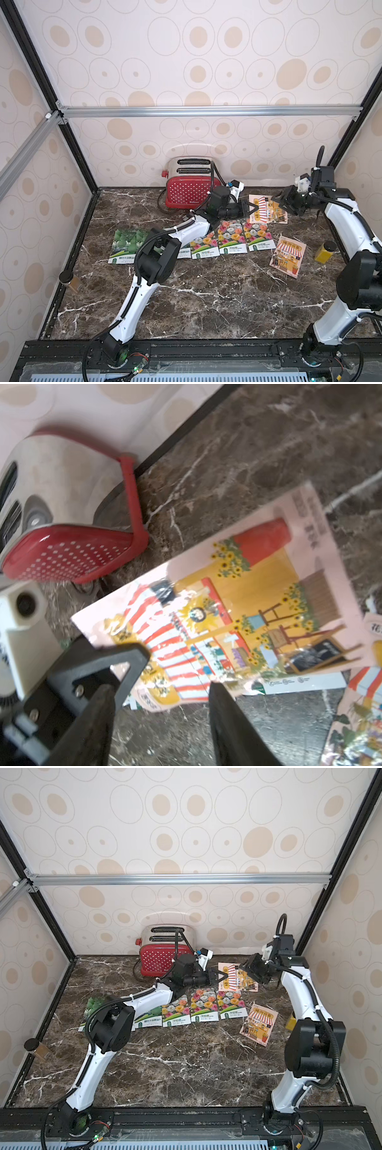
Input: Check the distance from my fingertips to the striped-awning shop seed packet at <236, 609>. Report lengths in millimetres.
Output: 66mm
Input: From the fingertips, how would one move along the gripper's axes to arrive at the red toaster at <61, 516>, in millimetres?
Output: left 139mm, up 22mm and forward 232mm
